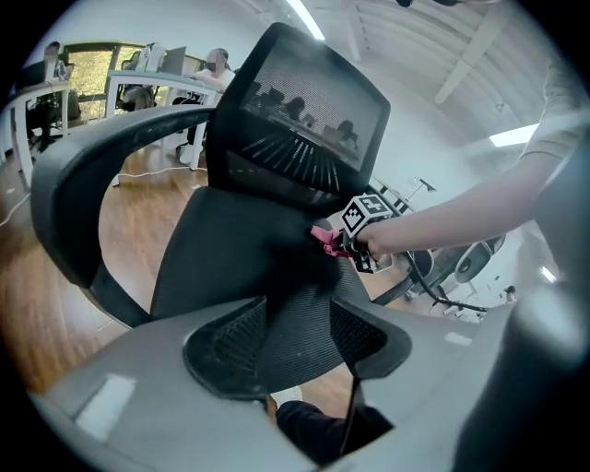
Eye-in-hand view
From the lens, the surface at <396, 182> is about 2.153 m away.
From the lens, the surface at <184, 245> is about 0.210 m away.
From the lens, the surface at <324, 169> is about 0.379 m away.
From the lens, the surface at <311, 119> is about 0.302 m away.
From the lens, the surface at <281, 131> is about 0.293 m away.
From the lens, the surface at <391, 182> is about 2.214 m away.
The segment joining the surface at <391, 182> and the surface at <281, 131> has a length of 2.726 m.
